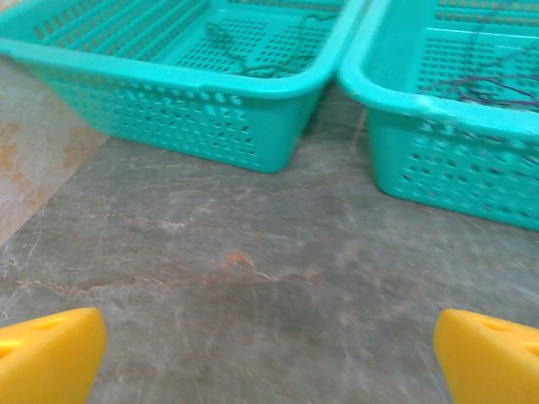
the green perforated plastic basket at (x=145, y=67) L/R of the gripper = left
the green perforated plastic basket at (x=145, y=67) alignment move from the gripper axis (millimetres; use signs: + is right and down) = [-72, -60]
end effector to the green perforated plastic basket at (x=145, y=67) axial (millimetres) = 133
